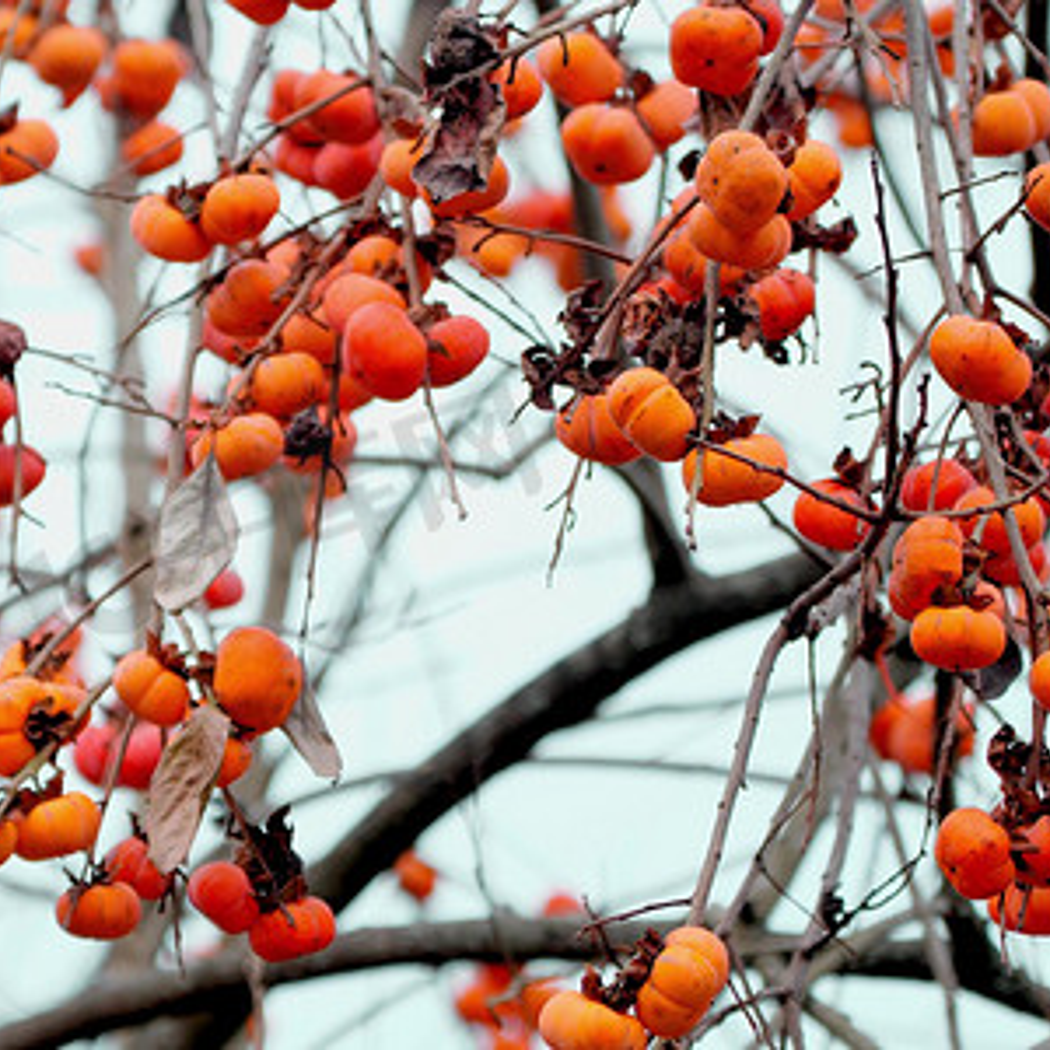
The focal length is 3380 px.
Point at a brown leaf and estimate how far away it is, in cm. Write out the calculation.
Pixel: (460, 106)
Edge pixels: (453, 197), (467, 15)
Size in pixels = √((467 − 453)² + (197 − 15)²) = 183 px
Real size ≈ 7.9 cm
Depth = focal length × real size / size in pixels = 3380 × 7.9 / 183 = 145.9 cm
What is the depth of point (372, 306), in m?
1.515
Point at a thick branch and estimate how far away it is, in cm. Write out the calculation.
Pixel: (554, 712)
Edge pixels: (313, 876), (799, 554)
Size in pixels = √((799 − 313)² + (876 − 554)²) = 583 px
Real size ≈ 39.2 cm
Depth = focal length × real size / size in pixels = 3380 × 39.2 / 583 = 227.3 cm
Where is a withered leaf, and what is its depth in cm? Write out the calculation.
Pixel: (183, 785)
Edge pixels: (155, 866), (211, 705)
Size in pixels = √((211 − 155)² + (866 − 705)²) = 170 px
Real size ≈ 7.3 cm
Depth = focal length × real size / size in pixels = 3380 × 7.3 / 170 = 145.1 cm
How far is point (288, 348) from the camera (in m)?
1.577
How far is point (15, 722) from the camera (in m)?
1.468
